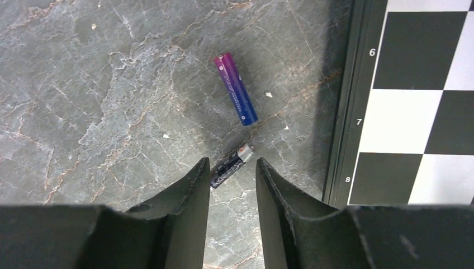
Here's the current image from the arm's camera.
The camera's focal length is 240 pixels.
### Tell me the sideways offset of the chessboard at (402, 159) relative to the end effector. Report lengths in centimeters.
Right by 9.6 cm.

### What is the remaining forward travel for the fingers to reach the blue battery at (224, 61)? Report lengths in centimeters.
3.4 cm.

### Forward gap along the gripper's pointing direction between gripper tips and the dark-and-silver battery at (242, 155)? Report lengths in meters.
0.007 m.

